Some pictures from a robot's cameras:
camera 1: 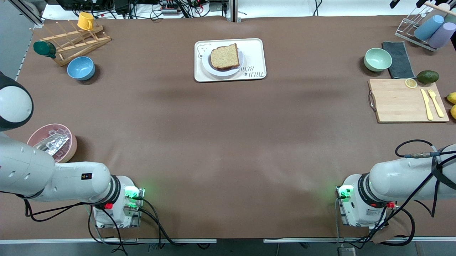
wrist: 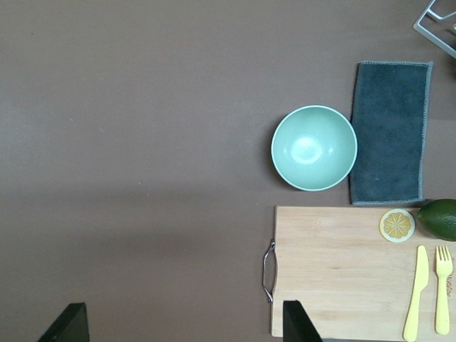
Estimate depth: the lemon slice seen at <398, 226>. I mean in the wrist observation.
The lemon slice seen at <398, 226> has a depth from the camera of 56.0 cm.
